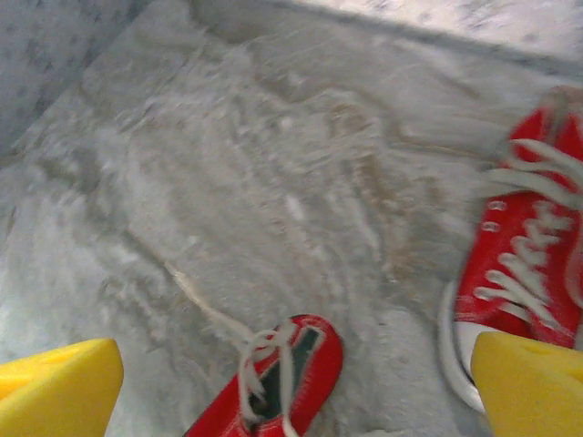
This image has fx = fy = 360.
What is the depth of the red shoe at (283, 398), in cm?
25.2
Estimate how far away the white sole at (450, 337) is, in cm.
25.6
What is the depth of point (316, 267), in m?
0.336
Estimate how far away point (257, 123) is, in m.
0.427
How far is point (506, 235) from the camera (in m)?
0.265
